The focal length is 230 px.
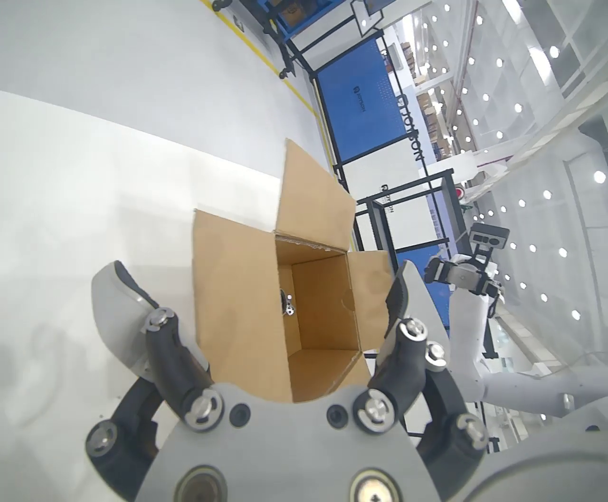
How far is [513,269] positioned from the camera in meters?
4.871

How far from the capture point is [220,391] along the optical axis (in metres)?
0.060

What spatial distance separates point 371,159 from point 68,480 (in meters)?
3.663

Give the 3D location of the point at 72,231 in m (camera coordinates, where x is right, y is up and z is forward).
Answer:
(-0.240, 0.026, 0.237)

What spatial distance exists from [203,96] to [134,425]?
1718mm

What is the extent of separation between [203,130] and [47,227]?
4.275ft

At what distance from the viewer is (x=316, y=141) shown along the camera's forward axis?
9.792 ft

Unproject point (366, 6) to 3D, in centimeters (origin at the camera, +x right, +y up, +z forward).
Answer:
(79.8, 259.7, 218.1)

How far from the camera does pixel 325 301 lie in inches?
21.93

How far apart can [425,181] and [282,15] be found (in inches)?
117.02

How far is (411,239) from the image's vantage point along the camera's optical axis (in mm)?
2964

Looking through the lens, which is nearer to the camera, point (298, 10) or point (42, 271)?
point (42, 271)

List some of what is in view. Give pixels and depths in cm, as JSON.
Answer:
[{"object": "box", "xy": [238, 295], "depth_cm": 20.8}]

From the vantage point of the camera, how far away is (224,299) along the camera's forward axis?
0.194 m

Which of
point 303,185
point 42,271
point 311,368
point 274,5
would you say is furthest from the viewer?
point 274,5

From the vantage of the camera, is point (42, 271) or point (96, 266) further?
point (96, 266)

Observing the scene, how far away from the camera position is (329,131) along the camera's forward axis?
11.311ft

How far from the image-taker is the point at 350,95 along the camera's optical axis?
3.233 metres
